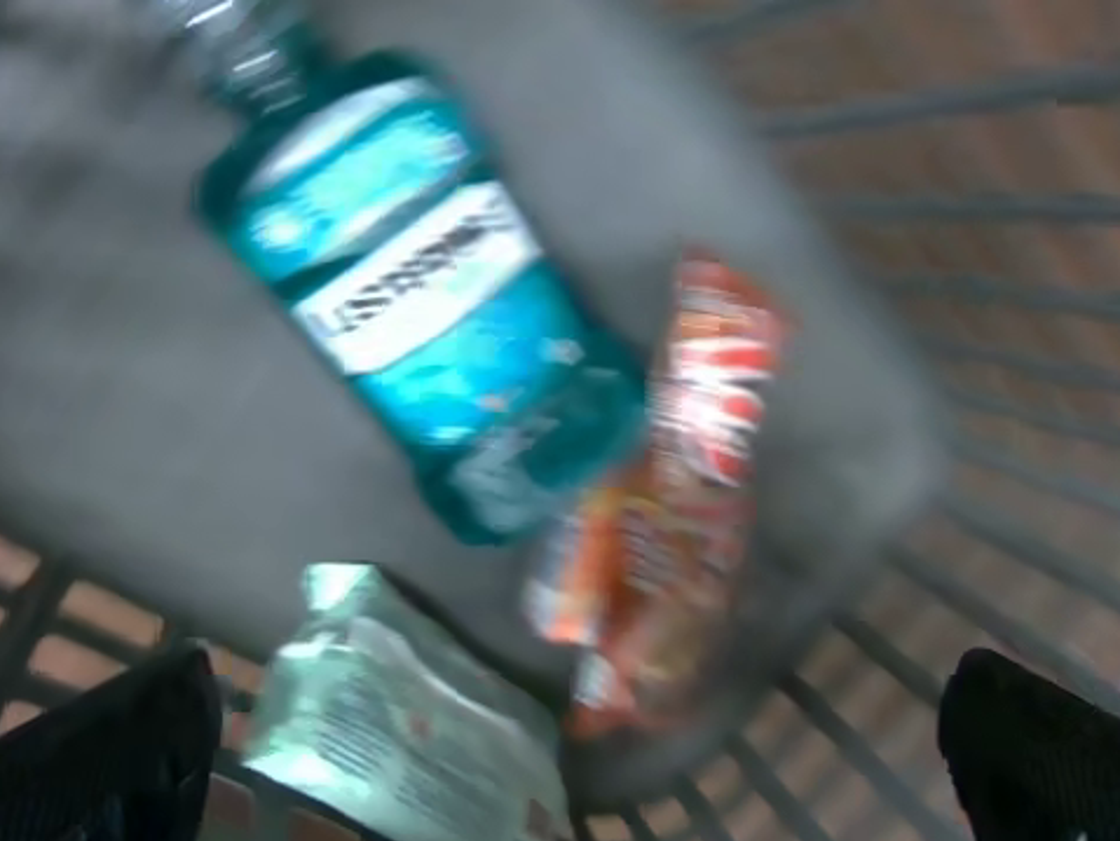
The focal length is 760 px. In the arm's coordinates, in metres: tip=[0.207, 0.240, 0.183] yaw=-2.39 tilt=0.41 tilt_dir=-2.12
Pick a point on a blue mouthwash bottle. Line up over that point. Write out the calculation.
Blue mouthwash bottle: at (415, 305)
Going straight down, the gripper lands at: (384, 392)
Offset right in the picture ≈ 0.010 m
Offset up in the picture ≈ 0.024 m
Picture right, in the arm's axes = (cos(yaw), sin(yaw)) = (cos(-2.39), sin(-2.39)) = (-0.731, -0.683)
Picture up, in the arm's axes = (-sin(yaw), cos(yaw)) = (0.683, -0.731)
Move = offset right × picture right + offset up × picture up = 0.010 × (-0.731, -0.683) + 0.024 × (0.683, -0.731) = (0.009, -0.024) m
Goal = tip + move = (0.207, 0.240) + (0.009, -0.024) = (0.216, 0.216) m
Distance to move = √(0.009² + (-0.024)²) = 0.026 m
Already lined up (within 0.02 m)? 0.026 ≥ 0.02, so no
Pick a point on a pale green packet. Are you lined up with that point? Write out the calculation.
Pale green packet: at (394, 727)
Going straight down, the gripper lands at: (384, 392)
Offset right in the picture ≈ -0.008 m
Offset up in the picture ≈ -0.092 m
Picture right, in the arm's axes = (cos(yaw), sin(yaw)) = (cos(-2.39), sin(-2.39)) = (-0.731, -0.683)
Picture up, in the arm's axes = (-sin(yaw), cos(yaw)) = (0.683, -0.731)
Move = offset right × picture right + offset up × picture up = -0.008 × (-0.731, -0.683) + (-0.092) × (0.683, -0.731) = (-0.057, 0.073) m
Goal = tip + move = (0.207, 0.240) + (-0.057, 0.073) = (0.150, 0.313) m
Distance to move = √((-0.057)² + 0.073²) = 0.093 m
Lined up (within 0.02 m)? 0.093 ≥ 0.02, so no
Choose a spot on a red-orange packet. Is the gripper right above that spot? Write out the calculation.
Red-orange packet: at (675, 490)
Going straight down, the gripper lands at: (384, 392)
Offset right in the picture ≈ 0.087 m
Offset up in the picture ≈ -0.039 m
Picture right, in the arm's axes = (cos(yaw), sin(yaw)) = (cos(-2.39), sin(-2.39)) = (-0.731, -0.683)
Picture up, in the arm's axes = (-sin(yaw), cos(yaw)) = (0.683, -0.731)
Move = offset right × picture right + offset up × picture up = 0.087 × (-0.731, -0.683) + (-0.039) × (0.683, -0.731) = (-0.090, -0.031) m
Goal = tip + move = (0.207, 0.240) + (-0.090, -0.031) = (0.117, 0.209) m
Distance to move = √((-0.090)² + (-0.031)²) = 0.095 m
Lined up (within 0.02 m)? 0.095 ≥ 0.02, so no
